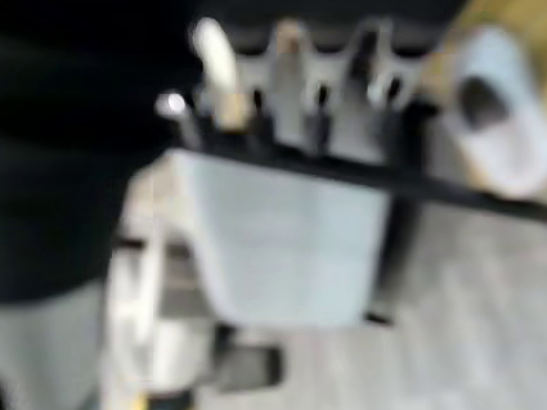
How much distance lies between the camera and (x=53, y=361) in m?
0.184

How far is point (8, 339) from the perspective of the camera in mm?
168

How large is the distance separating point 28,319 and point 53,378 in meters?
0.041

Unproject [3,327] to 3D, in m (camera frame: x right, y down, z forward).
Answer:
(-0.105, 0.048, 0.165)

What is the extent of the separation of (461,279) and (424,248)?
0.137 m

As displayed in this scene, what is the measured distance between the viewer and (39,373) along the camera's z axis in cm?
18.4

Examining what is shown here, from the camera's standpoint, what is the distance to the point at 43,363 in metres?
0.182

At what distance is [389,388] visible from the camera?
3.370 feet

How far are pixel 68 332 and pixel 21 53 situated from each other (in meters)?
0.118

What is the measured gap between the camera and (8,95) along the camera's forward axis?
122 millimetres

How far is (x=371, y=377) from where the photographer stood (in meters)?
1.104

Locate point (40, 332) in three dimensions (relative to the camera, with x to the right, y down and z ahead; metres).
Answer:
(-0.095, 0.052, 0.172)

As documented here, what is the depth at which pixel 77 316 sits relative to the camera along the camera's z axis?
17.9cm

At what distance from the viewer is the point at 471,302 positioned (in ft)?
2.728

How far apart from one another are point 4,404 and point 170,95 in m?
0.153

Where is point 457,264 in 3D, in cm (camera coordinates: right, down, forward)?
(41.2, 13.2, 88.2)
